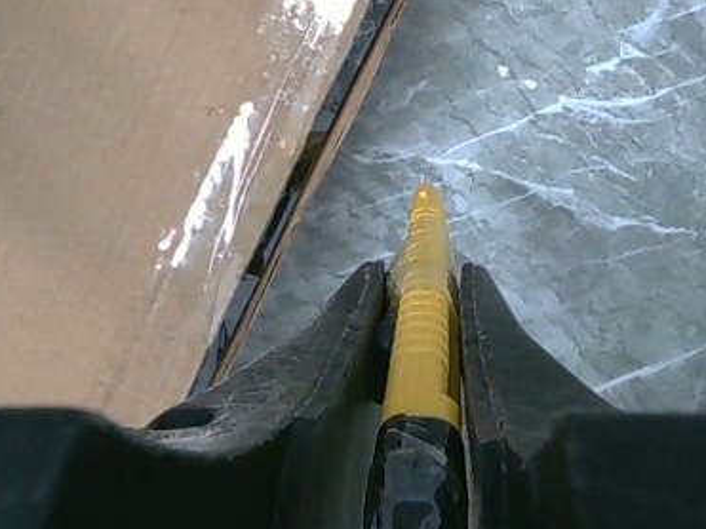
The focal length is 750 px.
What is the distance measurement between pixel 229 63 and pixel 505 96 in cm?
10.9

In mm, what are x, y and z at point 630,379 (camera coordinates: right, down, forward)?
(106, 44, 280)

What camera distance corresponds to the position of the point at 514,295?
0.900ft

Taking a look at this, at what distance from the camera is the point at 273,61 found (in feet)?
0.635

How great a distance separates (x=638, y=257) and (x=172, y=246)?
168mm

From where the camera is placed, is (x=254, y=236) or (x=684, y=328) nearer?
(x=254, y=236)

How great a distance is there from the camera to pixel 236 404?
3.28 inches

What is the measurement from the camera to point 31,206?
203 mm

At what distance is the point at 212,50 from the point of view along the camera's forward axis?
193 mm

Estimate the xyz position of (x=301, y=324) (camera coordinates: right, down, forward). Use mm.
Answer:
(-18, 21, 277)

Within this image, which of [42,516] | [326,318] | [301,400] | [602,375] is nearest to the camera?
[42,516]

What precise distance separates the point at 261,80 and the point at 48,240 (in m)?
0.069

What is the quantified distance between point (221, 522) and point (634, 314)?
250 millimetres

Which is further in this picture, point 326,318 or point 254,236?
point 254,236

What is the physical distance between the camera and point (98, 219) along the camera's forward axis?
0.665ft

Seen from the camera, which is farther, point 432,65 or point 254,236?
point 432,65

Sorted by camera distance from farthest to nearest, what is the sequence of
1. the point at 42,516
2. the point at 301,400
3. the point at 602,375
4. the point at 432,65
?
the point at 602,375 → the point at 432,65 → the point at 301,400 → the point at 42,516

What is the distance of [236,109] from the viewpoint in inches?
7.70

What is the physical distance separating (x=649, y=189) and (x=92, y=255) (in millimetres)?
189

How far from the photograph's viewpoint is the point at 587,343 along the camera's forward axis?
278 millimetres

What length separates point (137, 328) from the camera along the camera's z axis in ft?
0.679

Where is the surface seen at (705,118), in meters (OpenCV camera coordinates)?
(0.130, -0.053, 0.260)

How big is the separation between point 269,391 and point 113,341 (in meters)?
0.132
